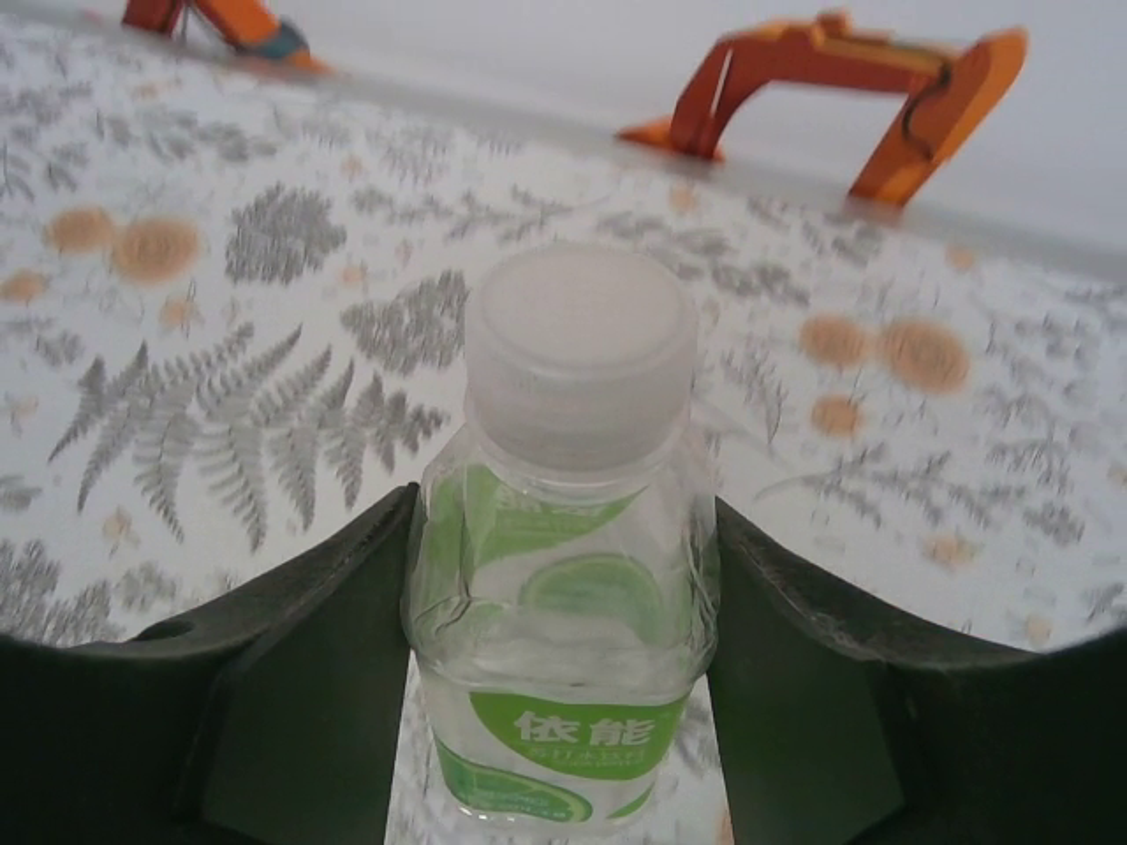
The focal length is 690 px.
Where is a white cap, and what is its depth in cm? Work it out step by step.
Location: (581, 352)
Edge pixels: (465, 359), (694, 359)
Span in the image = 694 - 465 = 229 px
Physical span ≈ 3.1 cm
Distance = focal length * physical span / span in the image = 690 * 3.1 / 229 = 9.3 cm
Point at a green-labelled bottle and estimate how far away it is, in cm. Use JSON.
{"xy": [560, 676], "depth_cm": 11.6}
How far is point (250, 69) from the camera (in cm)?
39.9
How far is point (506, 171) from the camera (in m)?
0.358
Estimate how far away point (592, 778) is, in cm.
14.0
